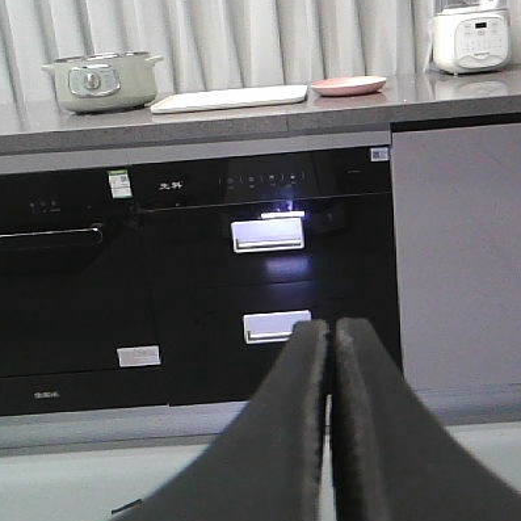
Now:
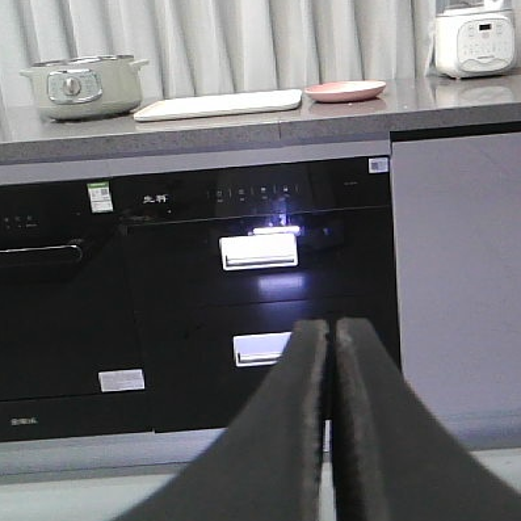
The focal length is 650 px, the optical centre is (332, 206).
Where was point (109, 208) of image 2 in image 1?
[128, 194]
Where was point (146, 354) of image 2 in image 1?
[162, 332]
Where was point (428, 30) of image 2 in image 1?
[427, 29]
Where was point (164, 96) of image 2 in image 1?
[176, 90]
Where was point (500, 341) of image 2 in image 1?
[494, 321]
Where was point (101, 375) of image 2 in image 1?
[120, 352]
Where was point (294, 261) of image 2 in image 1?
[301, 244]
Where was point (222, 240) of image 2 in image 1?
[233, 224]
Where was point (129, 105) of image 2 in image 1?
[144, 99]
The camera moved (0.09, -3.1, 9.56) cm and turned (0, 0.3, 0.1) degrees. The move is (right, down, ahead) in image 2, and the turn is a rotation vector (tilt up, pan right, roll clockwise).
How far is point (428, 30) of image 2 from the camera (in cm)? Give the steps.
In image 1: (427, 29)
Lens distortion: small
With the camera's turn undone = (427, 29) rotated by (0, -0.3, -0.1) degrees = (423, 29)
Shift in x = 423 − 428 = -5 px, too small to triangulate
Depth by eye ≈ 190.5 cm
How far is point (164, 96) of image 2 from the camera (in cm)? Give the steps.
In image 1: (176, 90)
Lens distortion: small
With the camera's turn undone = (176, 90) rotated by (0, -0.3, -0.1) degrees = (172, 90)
Shift in x = 172 − 164 = 8 px, too small to triangulate
Depth by eye ≈ 198.6 cm
